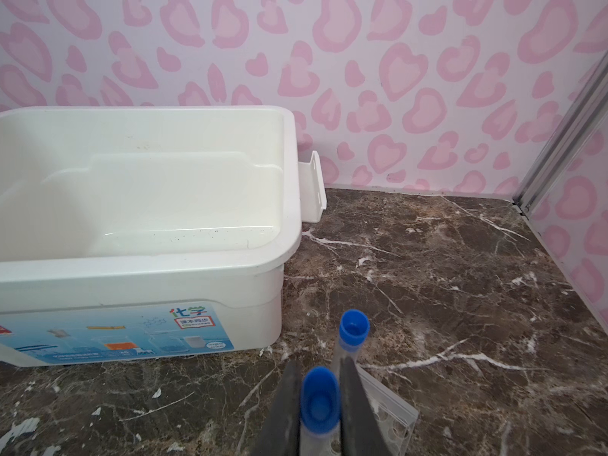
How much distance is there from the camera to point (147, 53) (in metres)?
0.424

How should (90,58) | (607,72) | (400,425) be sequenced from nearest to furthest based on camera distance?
(400,425)
(607,72)
(90,58)

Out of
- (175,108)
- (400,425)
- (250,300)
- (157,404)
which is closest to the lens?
(250,300)

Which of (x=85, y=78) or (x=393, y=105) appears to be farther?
(x=85, y=78)

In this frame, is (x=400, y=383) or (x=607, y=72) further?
(x=607, y=72)

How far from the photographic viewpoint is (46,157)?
1.066 ft

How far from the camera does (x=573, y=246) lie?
411 mm

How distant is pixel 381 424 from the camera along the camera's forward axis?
0.235m

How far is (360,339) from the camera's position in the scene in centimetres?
13.1

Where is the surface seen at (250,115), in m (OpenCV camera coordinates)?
(-0.064, -0.128, 0.315)

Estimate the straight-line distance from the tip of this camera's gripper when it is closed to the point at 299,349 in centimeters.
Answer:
20.9

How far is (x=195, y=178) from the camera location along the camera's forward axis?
1.172 ft

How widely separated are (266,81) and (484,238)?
0.432 m

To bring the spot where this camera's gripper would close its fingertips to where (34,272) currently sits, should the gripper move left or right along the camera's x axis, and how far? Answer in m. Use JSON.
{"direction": "left", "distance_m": 0.152}

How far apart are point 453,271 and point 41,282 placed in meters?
0.419

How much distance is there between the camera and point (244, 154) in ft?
1.124

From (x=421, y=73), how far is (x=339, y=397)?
457 millimetres

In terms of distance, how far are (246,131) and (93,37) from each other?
319 millimetres

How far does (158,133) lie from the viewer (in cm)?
32.2

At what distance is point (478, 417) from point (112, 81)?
0.680 meters

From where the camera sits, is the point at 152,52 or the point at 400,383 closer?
the point at 400,383

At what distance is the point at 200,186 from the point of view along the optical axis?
0.365m

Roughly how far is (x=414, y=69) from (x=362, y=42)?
0.090 meters

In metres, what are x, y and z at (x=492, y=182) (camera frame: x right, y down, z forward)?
(0.384, -0.086, 0.497)

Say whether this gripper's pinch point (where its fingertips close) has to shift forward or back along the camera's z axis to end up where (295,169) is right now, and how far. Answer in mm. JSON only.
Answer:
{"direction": "forward", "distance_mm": 127}

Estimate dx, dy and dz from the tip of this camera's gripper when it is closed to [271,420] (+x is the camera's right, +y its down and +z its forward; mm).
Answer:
(-12, -5, -29)

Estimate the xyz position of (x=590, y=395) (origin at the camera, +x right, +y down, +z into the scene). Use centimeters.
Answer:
(30.0, 16.3, 24.9)
